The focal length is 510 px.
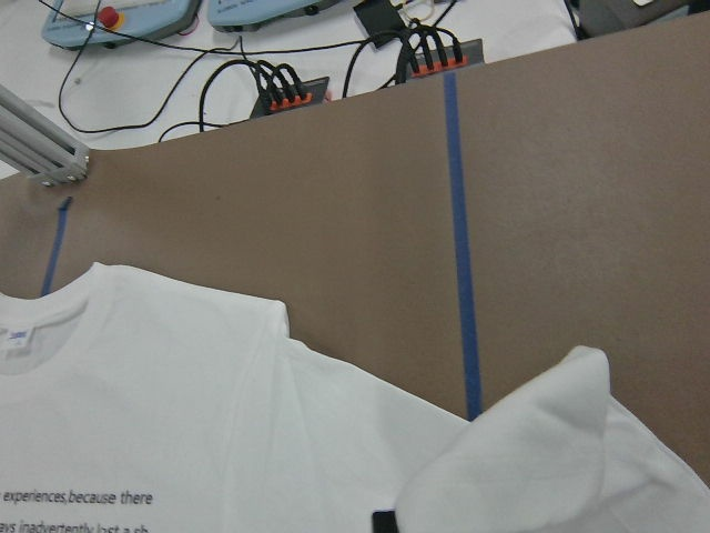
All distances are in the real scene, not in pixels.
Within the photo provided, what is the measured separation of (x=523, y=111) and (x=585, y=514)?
0.28 m

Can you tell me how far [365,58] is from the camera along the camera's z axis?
606 millimetres

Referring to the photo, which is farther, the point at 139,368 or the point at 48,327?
the point at 48,327

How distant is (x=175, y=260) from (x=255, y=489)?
0.21m

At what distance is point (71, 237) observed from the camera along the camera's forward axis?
0.51 meters

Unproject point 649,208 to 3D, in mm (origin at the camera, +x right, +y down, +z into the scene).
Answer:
(192, -37, 336)

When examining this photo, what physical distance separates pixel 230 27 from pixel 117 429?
549mm

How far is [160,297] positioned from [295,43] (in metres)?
0.39

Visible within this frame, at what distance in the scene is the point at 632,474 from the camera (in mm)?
260

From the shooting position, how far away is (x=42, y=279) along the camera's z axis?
1.658 feet

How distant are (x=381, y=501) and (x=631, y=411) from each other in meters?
0.16

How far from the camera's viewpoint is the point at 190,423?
39.1 centimetres

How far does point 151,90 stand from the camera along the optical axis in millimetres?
727

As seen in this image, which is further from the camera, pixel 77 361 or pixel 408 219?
pixel 77 361

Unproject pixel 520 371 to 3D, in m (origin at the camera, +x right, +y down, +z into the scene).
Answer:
(0.104, 0.068, 0.326)

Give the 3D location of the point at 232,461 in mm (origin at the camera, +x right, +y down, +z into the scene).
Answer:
(-89, 141, 368)

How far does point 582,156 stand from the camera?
0.36m

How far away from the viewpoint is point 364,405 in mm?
351

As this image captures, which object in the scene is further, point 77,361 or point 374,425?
point 77,361

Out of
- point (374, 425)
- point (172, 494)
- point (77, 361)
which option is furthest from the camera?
point (77, 361)

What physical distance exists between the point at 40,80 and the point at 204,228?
0.60 m

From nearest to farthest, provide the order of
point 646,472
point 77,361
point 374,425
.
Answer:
point 646,472, point 374,425, point 77,361

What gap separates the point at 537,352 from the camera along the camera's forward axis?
0.33 meters
